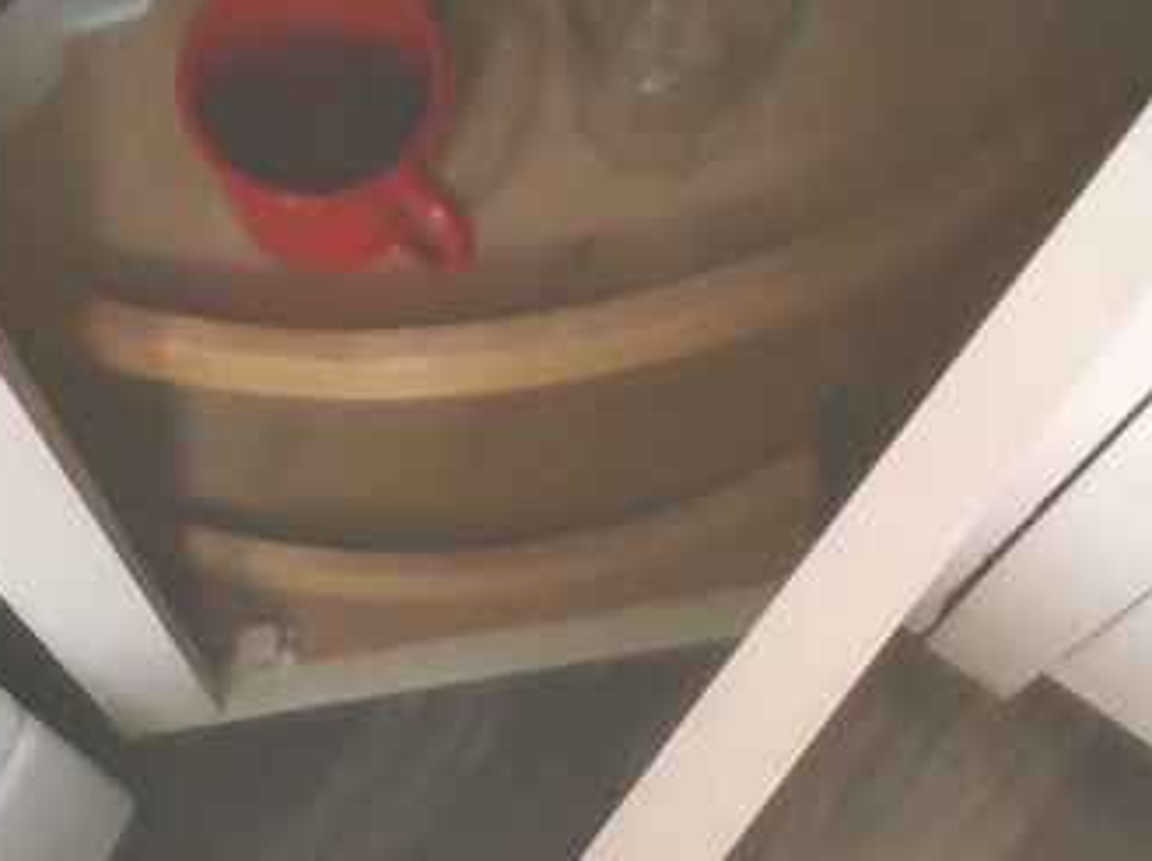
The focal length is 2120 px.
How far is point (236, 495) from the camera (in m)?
1.06
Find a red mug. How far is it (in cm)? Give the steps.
Location: (316, 71)
Edges: (191, 132), (448, 96)
Size in pixels = sqrt((448 - 191)^2 + (132 - 96)^2) = 260 px
Physical size ≈ 8.5 cm
Distance from the camera = focal length * physical size / size in pixels = 2120 * 8.5 / 260 = 69.3 cm
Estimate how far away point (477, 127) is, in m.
0.76
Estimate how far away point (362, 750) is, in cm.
117.2
